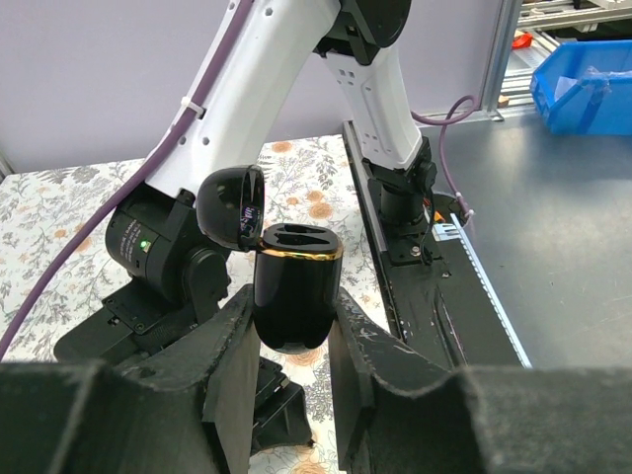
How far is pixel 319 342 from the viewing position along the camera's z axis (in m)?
0.110

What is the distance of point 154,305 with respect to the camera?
0.292 metres

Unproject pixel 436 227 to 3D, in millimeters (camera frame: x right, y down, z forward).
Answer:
(182, -14, 651)

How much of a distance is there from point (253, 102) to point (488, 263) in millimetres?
434

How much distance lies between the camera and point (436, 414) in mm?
43

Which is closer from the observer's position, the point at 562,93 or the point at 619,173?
the point at 619,173

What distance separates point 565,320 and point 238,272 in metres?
0.427

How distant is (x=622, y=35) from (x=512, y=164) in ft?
2.723

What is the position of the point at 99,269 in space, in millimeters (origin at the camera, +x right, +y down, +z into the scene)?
(-336, 50, 641)

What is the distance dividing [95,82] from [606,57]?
96.3cm

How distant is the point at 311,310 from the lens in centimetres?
10.5

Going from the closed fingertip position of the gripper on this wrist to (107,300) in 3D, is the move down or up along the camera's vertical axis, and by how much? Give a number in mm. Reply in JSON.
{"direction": "down", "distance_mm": 26}

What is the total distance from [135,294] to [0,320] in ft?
1.426

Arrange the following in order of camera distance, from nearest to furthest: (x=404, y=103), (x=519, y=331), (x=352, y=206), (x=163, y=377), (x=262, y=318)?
1. (x=163, y=377)
2. (x=262, y=318)
3. (x=404, y=103)
4. (x=519, y=331)
5. (x=352, y=206)

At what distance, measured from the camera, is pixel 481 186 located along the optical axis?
0.711m

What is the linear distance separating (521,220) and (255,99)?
50.7cm

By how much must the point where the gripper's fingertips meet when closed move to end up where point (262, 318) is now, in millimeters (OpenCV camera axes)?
(-6, 0, -41)

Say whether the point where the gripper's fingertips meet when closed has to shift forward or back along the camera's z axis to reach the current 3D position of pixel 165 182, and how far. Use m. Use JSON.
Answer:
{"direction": "forward", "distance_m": 0.130}

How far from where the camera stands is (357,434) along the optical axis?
75 mm

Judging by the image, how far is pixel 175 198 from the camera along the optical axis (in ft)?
0.921

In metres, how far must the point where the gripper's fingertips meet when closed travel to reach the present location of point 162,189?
0.169

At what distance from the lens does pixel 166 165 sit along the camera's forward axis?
0.924ft

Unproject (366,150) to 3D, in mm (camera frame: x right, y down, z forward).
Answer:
(63, -108, 536)

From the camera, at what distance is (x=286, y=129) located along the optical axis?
2.936 ft

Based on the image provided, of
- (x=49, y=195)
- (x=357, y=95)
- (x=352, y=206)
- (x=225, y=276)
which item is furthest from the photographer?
(x=49, y=195)

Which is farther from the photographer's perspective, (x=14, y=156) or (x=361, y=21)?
(x=14, y=156)
